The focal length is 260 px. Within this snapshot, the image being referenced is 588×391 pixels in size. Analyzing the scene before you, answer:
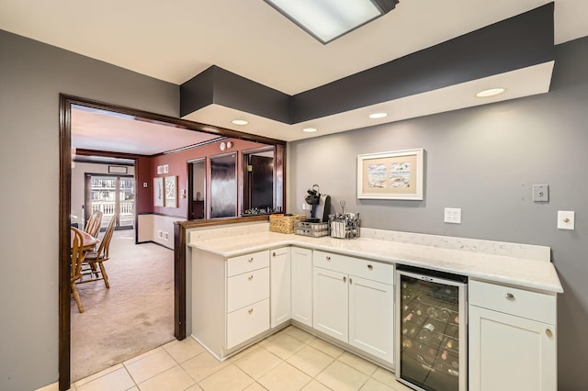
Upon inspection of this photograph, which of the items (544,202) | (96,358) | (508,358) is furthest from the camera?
(96,358)

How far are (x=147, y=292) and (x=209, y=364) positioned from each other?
2.02 metres

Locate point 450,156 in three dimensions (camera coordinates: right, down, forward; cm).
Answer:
(132, -33, 216)

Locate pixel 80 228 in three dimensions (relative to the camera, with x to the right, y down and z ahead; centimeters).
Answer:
(-618, 94, 741)

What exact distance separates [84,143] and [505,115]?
22.5 feet

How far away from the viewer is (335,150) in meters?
2.94

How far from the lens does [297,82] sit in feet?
7.64

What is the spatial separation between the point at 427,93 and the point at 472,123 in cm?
57

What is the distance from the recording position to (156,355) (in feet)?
7.16

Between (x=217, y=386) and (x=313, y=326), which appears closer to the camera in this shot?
(x=217, y=386)

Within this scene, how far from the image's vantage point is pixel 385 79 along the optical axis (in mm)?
1973

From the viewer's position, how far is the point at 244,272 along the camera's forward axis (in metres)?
2.18

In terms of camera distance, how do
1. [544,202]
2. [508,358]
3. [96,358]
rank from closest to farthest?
1. [508,358]
2. [544,202]
3. [96,358]

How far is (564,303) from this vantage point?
1.68 meters

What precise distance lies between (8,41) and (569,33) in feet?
11.4

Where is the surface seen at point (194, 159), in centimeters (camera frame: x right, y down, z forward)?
(-208, -76, 535)

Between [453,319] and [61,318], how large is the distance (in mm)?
2637

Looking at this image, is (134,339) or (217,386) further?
(134,339)

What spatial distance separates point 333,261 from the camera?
222 cm

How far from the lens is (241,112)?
7.32 ft

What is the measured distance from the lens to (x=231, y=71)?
6.88 ft

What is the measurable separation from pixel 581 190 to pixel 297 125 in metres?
2.19
